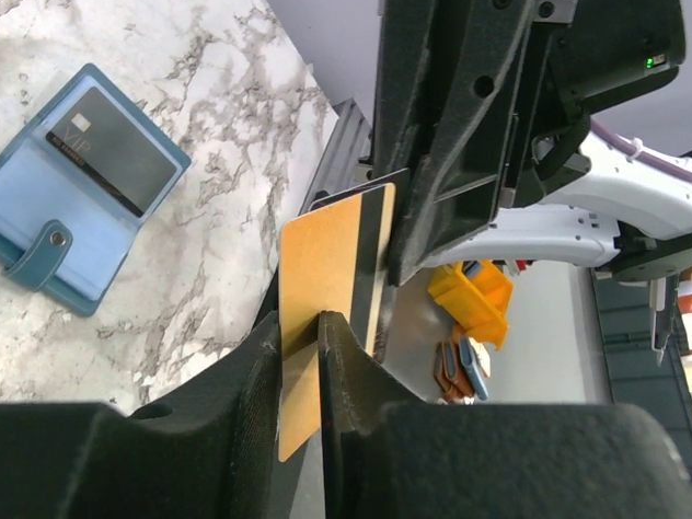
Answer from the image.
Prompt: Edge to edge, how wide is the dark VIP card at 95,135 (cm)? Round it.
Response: Just about 5 centimeters.

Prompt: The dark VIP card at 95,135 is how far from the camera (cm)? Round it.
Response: Its depth is about 34 centimeters.

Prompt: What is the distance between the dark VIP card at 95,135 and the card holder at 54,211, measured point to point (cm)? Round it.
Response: approx 7 centimeters

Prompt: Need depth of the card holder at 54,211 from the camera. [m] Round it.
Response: I'd estimate 0.31 meters.

